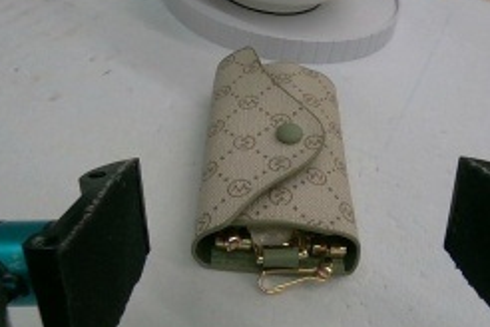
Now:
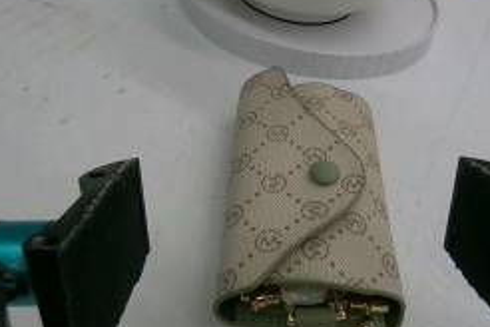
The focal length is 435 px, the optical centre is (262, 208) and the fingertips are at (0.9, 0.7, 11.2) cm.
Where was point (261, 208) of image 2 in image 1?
[234, 163]
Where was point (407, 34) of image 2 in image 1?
[370, 24]
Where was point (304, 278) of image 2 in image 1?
[270, 219]
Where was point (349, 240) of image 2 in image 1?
[310, 189]
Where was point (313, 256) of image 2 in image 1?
[278, 201]
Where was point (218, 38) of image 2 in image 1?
[196, 26]
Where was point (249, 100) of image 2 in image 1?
[224, 77]
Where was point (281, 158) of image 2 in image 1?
[251, 122]
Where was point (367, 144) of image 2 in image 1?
[329, 114]
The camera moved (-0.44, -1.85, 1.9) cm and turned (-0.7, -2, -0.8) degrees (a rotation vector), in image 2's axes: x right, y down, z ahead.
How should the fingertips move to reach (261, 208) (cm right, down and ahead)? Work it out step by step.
Match in image 1: (234, 163)
Lens distortion: small
With the camera's turn undone = (234, 163) rotated by (0.7, 2, 0.8) degrees = (250, 157)
Disparity in y = 157 - 208 = -51 px
Pixels from centre = 157 - 208 = -51 px
Depth = (focal length × move down - pixels from centre × move ahead) / disparity = (435 × (-1.85) - (-51) × 1.9) / (-51) = (-804.75 - (-96.9)) / (-51) = -707.85 / (-51) = 13.9 cm
Right of the camera = (x - centre x) × depth / focal length = (261 - 262) × 13.9 / 435 = 0.0 cm
Down from the camera = (y - centre y) × depth / focal length = (208 - 208) × 13.9 / 435 = 0.0 cm
Offset = (right, down, depth) - fingertips = (0.0, 0.0, 13.9) - (0.9, 0.7, 11.2) = (-0.9, -0.7, 2.7) cm
Would closing now pinch that exact spot? no
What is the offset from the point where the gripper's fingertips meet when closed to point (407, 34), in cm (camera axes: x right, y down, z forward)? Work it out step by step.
Match in image 1: (370, 24)
Lens distortion: small
With the camera's turn undone = (370, 24) rotated by (0.7, 2, 0.8) degrees = (390, 18)
Disparity in x = 390 - 407 = -17 px
Pixels from centre = 390 - 262 = 128 px
Depth = (focal length × move right - pixels from centre × move ahead) / disparity = (435 × (-0.44) - 128 × 1.9) / (-17) = (-191.4 - 243.2) / (-17) = -434.6 / (-17) = 25.6 cm
Right of the camera = (x - centre x) × depth / focal length = (407 - 262) × 25.6 / 435 = 8.5 cm
Down from the camera = (y - centre y) × depth / focal length = (34 - 208) × 25.6 / 435 = -10.2 cm
Offset = (right, down, depth) - fingertips = (8.5, -10.2, 25.6) - (0.9, 0.7, 11.2) = (7.6, -10.9, 14.4) cm
Would closing now pinch that exact spot? no
